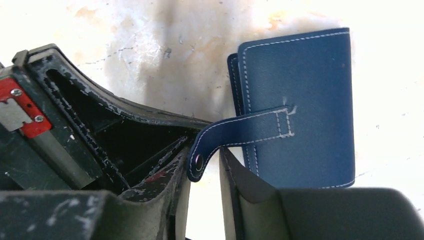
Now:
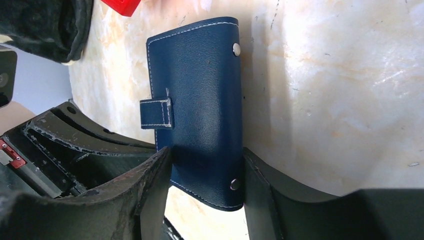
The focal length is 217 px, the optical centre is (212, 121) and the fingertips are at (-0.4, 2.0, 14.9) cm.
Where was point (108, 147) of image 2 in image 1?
[143, 113]
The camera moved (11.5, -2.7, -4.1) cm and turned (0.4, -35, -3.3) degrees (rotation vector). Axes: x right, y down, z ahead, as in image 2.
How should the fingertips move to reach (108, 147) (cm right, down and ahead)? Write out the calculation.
Same point in image 1: (143, 113)
Lens distortion: small
With the camera's turn undone = (143, 113) rotated by (-0.4, 35, 3.3) degrees = (280, 115)
Shift in x = 280 - 108 = 172 px
Pixels from centre = 280 - 212 = 68 px
Depth = (focal length * move right - pixels from centre * move ahead) / shift = (217 * 11.5 - 68 * (-4.1)) / 172 = (2495.5 - (-278.8)) / 172 = 2774.3 / 172 = 16.1 cm
Right of the camera = (x - centre x) * depth / focal length = (108 - 212) * 16.1 / 217 = -7.7 cm
Down from the camera = (y - centre y) * depth / focal length = (147 - 121) * 16.1 / 217 = 1.9 cm
From the fingertips = (right, down, depth) - fingertips = (-7.7, 1.9, 16.1) - (-0.4, 2.0, 14.9) = (-7.3, -0.1, 1.2) cm
Between the fingers? no
